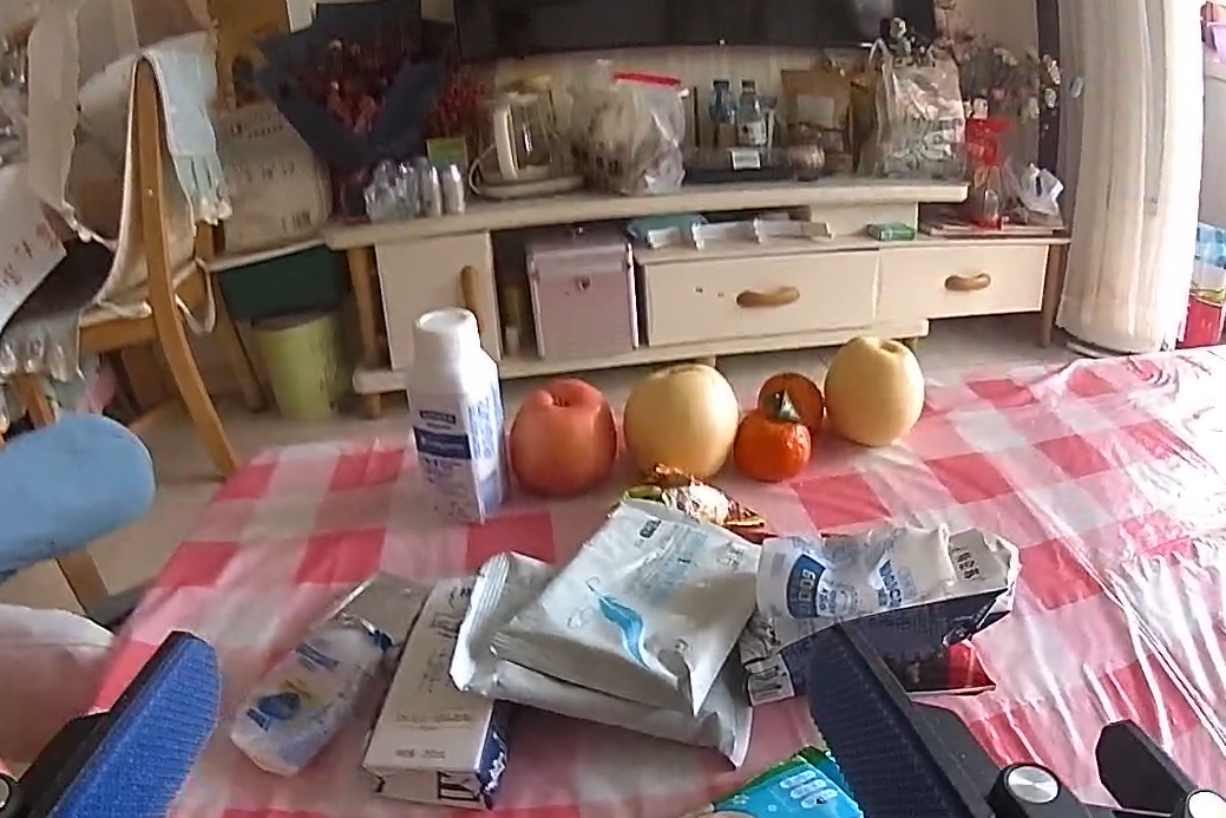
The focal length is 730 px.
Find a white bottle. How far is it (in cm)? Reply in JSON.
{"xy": [453, 384], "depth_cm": 43.7}
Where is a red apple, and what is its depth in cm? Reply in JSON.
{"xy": [564, 437], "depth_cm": 47.4}
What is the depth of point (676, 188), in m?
1.432
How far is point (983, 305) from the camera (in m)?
1.522
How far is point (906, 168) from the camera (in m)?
1.419
